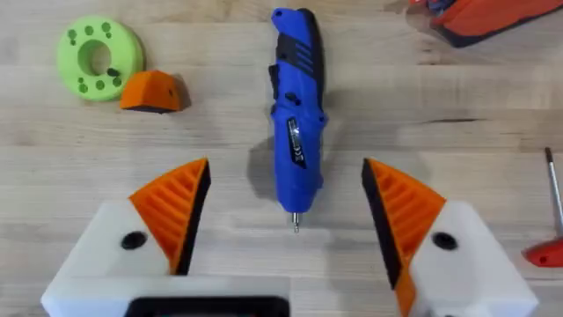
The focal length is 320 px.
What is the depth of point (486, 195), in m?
0.347
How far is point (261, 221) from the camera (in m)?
0.364
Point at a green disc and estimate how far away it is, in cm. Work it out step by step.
Pixel: (94, 31)
Endpoints: (70, 89), (122, 26)
Apparent size = √((122 - 70)² + (89 - 26)²) = 82 px
Actual size ≈ 8.8 cm
Depth = focal length × actual size / apparent size = 320 × 8.8 / 82 = 34.3 cm
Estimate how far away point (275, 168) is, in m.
0.326
